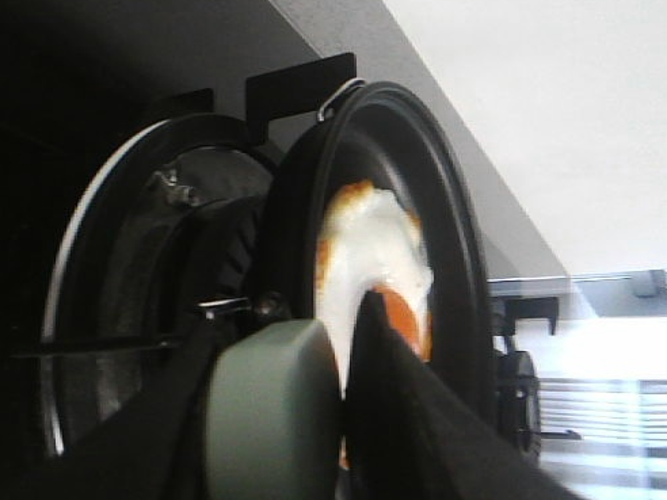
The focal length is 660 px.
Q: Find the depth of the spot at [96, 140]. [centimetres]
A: 22.3
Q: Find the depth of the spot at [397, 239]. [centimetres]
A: 25.3
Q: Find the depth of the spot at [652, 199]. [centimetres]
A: 84.7
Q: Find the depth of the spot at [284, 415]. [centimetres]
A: 9.3
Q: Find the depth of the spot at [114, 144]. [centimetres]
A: 23.0
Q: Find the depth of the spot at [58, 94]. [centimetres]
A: 21.0
